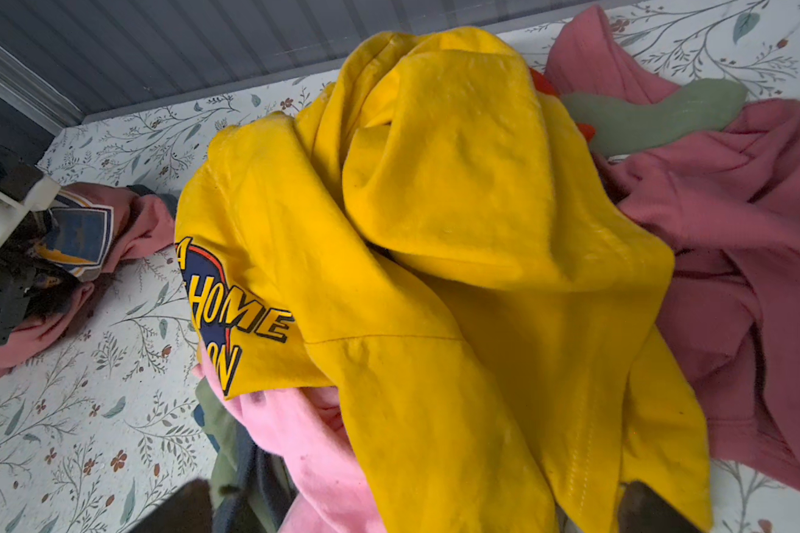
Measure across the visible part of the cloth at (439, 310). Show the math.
Actual span: about 23.7 cm
Edge pixels: (310, 105), (567, 513)
Apparent span = sqrt((567 - 310)^2 + (513 - 105)^2) = 482 px
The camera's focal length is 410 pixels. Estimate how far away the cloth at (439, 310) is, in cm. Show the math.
Depth = focal length * actual span / apparent span = 410 * 23.7 / 482 = 20.2 cm
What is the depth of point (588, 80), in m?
0.341
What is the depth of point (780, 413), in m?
0.203
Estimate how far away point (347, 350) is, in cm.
18.1
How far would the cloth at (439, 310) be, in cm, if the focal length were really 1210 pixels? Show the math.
Depth = focal length * actual span / apparent span = 1210 * 23.7 / 482 = 59.5 cm
